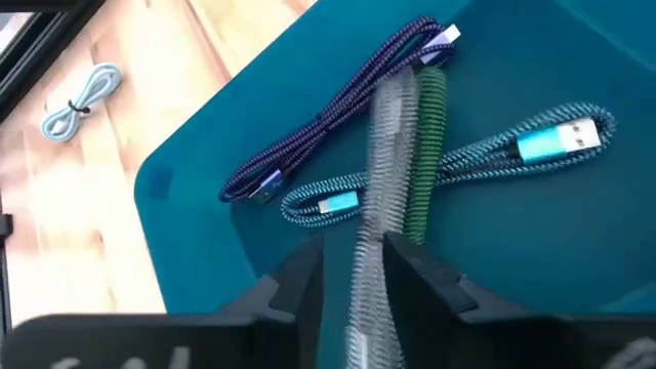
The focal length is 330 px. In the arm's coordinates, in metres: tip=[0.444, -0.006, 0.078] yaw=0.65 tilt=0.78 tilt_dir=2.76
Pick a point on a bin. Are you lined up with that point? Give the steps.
Bin: pixel (547, 236)
Spot straight below the gripper: (413, 259)
Gap right in the image ≈ 0.063 m
Gap up in the image ≈ 0.009 m
Image right, in the arm's axes = (cos(yaw), sin(yaw)) = (cos(0.65), sin(0.65)) = (0.796, 0.605)
Image up, in the arm's axes = (-sin(yaw), cos(yaw)) = (-0.605, 0.796)
Move = gap right × image right + gap up × image up = 0.063 × (0.796, 0.605) + 0.009 × (-0.605, 0.796) = (0.045, 0.045) m
New position = tip + move = (0.444, -0.006) + (0.045, 0.045) = (0.489, 0.039) m
Distance to move = √(0.045² + 0.045²) = 0.064 m
Lined up (within 0.02 m)? 0.064 ≥ 0.02, so no
